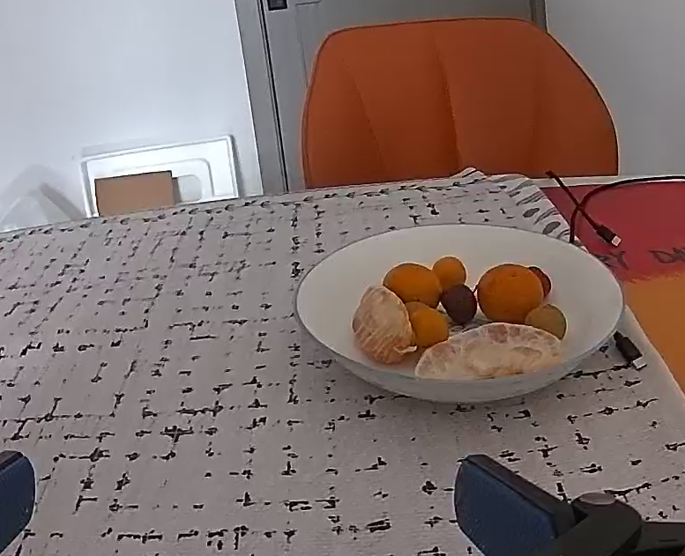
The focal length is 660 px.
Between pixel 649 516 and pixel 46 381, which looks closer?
pixel 649 516

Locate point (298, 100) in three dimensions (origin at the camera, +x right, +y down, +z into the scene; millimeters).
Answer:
(-116, -504, 1819)

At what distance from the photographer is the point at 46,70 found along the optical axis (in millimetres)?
1727

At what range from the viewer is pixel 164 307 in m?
0.481

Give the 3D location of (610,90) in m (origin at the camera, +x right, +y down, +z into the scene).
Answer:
(0.654, -0.446, 1.447)

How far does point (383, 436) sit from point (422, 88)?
0.702 m

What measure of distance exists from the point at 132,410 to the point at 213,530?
11.8cm

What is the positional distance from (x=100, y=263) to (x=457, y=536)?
1.404 feet

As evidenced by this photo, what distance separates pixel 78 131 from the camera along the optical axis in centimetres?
181.1

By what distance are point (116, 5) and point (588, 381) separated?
172.4cm

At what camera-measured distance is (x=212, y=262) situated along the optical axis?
555mm

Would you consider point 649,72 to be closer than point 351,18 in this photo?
Yes

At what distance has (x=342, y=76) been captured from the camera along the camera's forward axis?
0.887 metres

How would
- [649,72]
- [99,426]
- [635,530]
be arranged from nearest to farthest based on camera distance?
[635,530] → [99,426] → [649,72]

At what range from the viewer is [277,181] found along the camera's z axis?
1910 mm

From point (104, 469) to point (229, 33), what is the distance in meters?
1.620

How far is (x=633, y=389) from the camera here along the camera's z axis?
0.348 m

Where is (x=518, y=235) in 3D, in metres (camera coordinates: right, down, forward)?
(0.129, -0.031, 0.469)

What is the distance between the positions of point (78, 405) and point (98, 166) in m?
1.616

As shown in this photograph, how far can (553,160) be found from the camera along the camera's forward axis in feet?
3.029

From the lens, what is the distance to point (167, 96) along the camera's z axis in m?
1.792

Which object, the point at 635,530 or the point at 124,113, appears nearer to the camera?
the point at 635,530

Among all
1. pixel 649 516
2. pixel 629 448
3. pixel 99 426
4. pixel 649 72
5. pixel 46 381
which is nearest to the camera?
pixel 649 516
